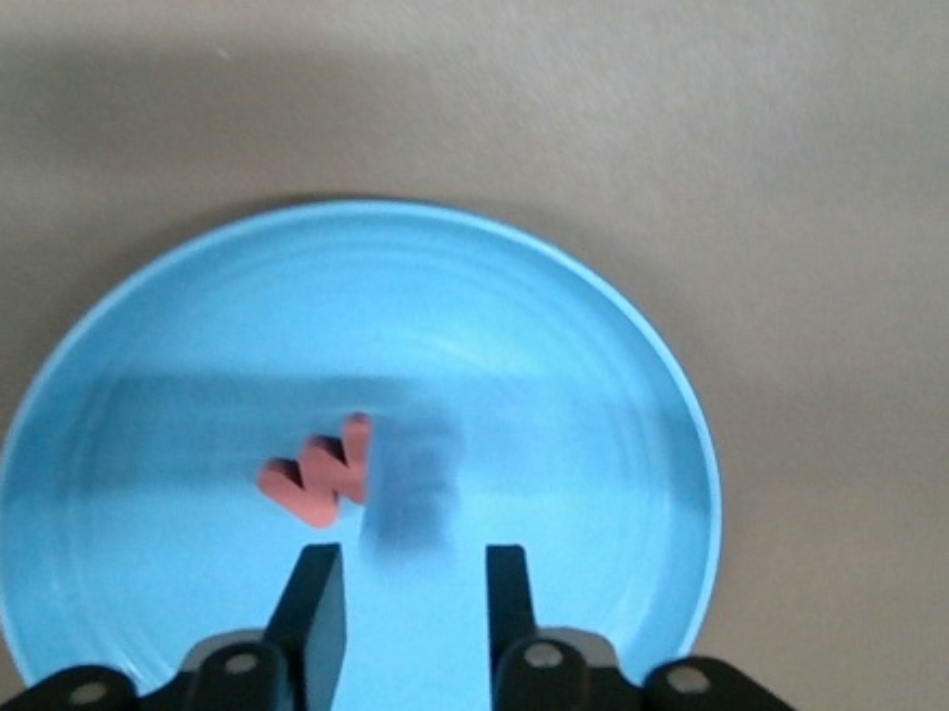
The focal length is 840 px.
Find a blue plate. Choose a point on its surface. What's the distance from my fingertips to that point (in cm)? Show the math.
Where the fingertips would meet: pixel (413, 586), depth ≈ 16.4 cm
Blue plate: pixel (538, 419), depth ≈ 24.4 cm
Forward = object depth - fingertip depth = 24.4 - 16.4 = 8.0 cm
Right of the fingertips ≈ 3.1 cm
Down from the fingertips ≈ -1.9 cm
Distance = √(forward² + right² + down²) = √(8.0² + 3.1² + (-1.9)²) = 8.8 cm
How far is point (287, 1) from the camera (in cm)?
21.8
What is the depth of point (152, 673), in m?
0.24
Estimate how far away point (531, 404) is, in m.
0.24
